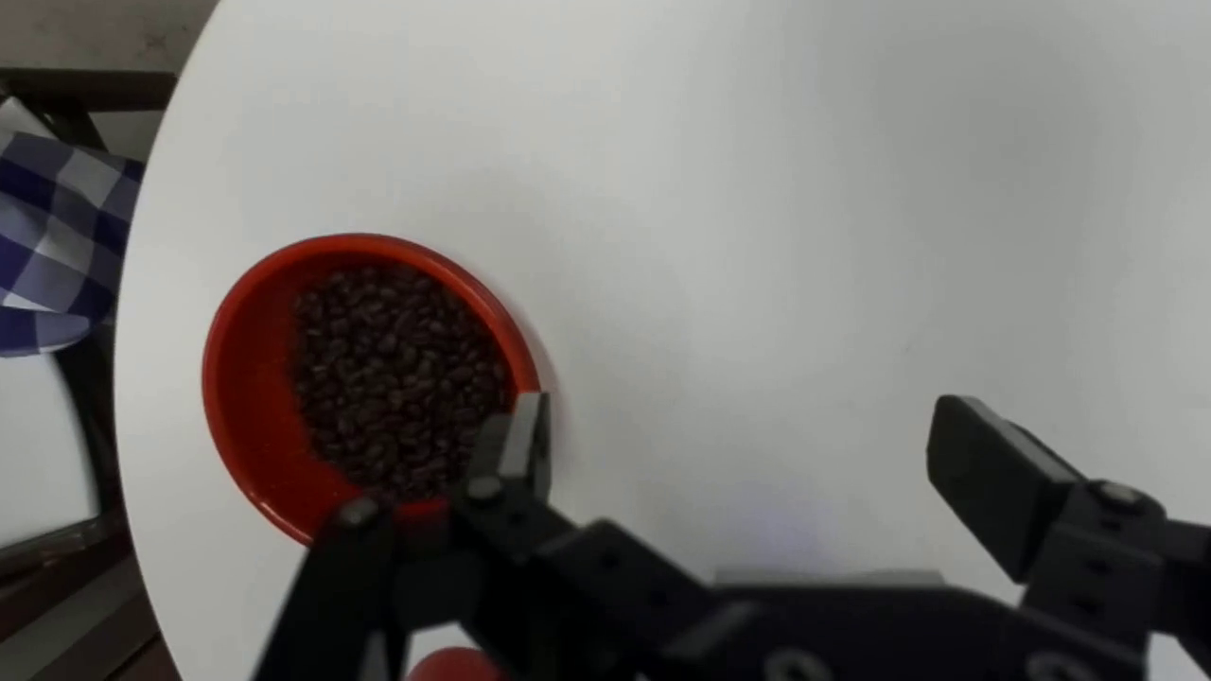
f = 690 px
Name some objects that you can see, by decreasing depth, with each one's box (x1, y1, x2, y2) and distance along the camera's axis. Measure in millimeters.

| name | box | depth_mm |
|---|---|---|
| chair | [0, 68, 176, 679] | 755 |
| blue checkered cloth | [0, 131, 144, 357] | 666 |
| red bowl | [202, 234, 539, 545] | 364 |

